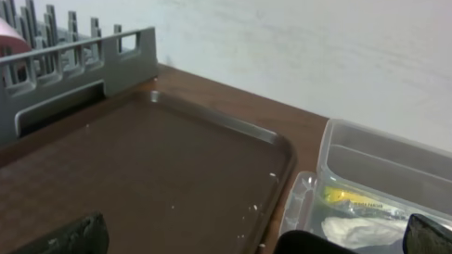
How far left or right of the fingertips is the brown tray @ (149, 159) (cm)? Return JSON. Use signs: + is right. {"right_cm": -13.1}
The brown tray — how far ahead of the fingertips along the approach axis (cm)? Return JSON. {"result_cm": 25.8}
